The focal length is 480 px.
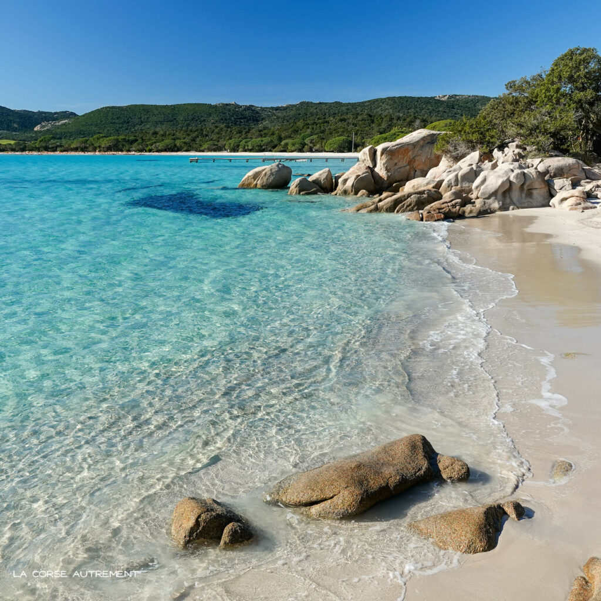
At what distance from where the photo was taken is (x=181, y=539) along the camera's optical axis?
341 centimetres

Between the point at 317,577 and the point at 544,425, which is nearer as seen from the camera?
the point at 317,577

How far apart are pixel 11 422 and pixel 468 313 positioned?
22.4 ft

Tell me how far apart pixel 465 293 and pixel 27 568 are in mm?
8220

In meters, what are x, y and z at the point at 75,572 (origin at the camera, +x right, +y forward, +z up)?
(-1.55, 3.29, -1.87)

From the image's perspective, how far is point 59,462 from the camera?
4.48 metres

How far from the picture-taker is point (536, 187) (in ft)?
65.4

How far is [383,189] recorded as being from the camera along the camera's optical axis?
26.8 meters

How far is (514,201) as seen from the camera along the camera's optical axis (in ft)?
65.2

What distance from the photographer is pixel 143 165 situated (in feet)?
213

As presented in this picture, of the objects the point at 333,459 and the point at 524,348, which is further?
the point at 524,348

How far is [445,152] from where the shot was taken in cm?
2642

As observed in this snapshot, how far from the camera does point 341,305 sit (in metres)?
8.89

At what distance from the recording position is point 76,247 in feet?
46.9

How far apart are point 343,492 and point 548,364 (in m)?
3.79

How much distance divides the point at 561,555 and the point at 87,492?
12.0 feet

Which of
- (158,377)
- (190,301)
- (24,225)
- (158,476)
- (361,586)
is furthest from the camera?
(24,225)

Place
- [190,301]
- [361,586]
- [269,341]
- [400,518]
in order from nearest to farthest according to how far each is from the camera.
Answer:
[361,586] → [400,518] → [269,341] → [190,301]

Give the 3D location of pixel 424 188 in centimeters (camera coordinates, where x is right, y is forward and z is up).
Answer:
(568, 2202, 514)

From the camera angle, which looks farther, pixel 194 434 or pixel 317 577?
pixel 194 434

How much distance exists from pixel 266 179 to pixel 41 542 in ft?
97.7

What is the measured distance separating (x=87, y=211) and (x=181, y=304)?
16.1m

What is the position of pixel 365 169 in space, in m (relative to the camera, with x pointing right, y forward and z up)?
(3.67, 27.06, 7.41)
